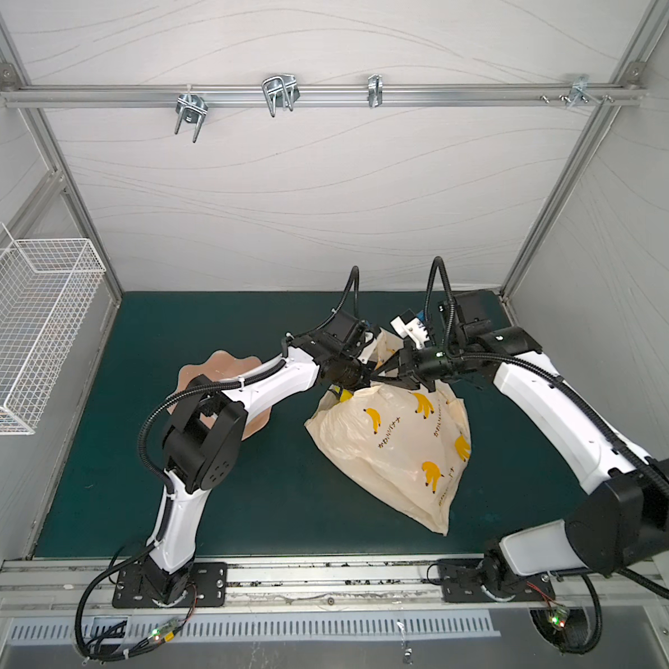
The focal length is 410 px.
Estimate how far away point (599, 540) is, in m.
0.45
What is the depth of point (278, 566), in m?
0.78
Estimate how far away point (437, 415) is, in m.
0.81
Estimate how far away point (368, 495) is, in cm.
81.2
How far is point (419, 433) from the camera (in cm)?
78.7
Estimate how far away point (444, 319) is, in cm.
66.6
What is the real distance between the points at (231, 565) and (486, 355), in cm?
60.8
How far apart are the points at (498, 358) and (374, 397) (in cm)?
24.1
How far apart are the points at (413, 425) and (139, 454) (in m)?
0.50
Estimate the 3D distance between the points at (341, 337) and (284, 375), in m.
0.17
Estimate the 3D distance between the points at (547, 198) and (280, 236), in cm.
69.5
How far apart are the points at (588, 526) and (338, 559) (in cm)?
46.3
